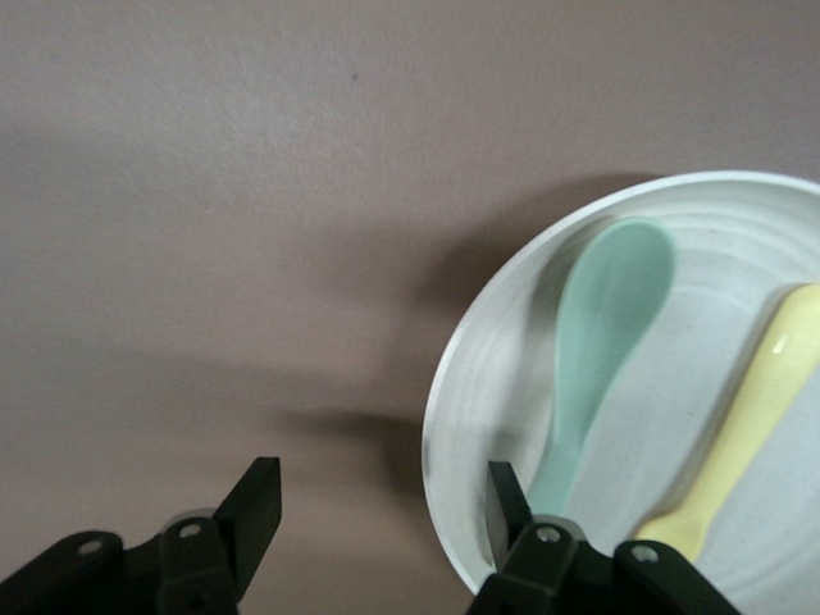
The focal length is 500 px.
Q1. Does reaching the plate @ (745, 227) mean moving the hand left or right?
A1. Right.

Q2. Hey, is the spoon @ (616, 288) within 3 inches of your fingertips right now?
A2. No.

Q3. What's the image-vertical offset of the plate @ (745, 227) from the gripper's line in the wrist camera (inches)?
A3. Up 3.6 inches.

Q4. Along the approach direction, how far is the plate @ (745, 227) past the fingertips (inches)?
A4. About 1.2 inches.

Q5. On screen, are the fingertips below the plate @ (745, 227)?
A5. Yes.

